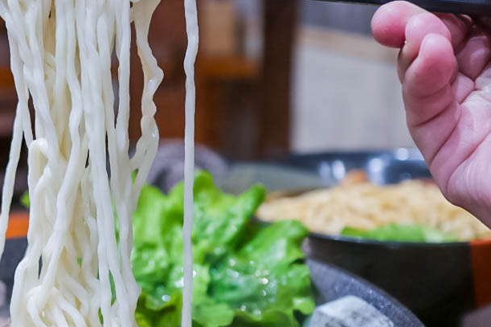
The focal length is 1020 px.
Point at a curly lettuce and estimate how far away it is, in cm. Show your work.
Pixel: (222, 267)
Edges: (132, 225), (310, 311)
Size in the image = √((310 - 132)² + (311 - 225)²) = 198 px
Physical size ≈ 7.8 cm
Depth = focal length × physical size / size in the image = 1020 × 7.8 / 198 = 40.2 cm
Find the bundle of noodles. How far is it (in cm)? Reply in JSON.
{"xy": [376, 210], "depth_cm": 45.2}
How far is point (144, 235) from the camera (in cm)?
42.2
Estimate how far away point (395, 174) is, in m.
0.508
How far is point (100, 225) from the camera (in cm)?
34.9
